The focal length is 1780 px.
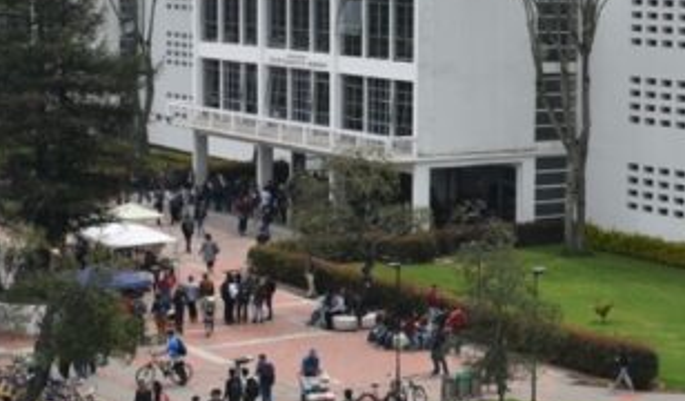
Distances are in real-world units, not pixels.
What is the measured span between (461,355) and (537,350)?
6277mm

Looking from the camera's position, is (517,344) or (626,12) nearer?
(517,344)

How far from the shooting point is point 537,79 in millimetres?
58363

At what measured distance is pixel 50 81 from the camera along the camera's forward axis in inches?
1795

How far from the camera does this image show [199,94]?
232 ft

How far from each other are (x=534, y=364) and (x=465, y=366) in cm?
320

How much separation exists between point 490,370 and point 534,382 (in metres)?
2.92

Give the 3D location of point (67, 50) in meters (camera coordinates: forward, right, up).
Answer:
(45.83, -6.99, 3.83)

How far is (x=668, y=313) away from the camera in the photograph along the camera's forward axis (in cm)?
4760

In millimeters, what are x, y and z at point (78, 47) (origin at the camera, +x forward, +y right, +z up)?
(46036, -6739, 3904)

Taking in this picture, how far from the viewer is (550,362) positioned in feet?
139

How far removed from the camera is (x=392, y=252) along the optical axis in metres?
52.7

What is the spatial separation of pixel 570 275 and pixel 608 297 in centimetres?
378

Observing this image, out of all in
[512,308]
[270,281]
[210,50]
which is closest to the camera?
[512,308]

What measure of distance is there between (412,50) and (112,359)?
65.1 feet

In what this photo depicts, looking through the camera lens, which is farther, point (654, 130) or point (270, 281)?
point (654, 130)

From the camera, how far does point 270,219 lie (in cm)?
6071

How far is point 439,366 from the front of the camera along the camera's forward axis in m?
41.1

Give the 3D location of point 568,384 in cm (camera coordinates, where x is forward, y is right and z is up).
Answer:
(4066, 519, -422)

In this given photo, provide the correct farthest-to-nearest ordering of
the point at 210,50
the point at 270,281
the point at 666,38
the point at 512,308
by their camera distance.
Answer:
the point at 210,50
the point at 666,38
the point at 270,281
the point at 512,308

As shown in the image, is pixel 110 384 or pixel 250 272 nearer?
pixel 110 384

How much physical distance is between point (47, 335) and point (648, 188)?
2879 cm

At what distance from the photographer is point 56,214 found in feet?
151
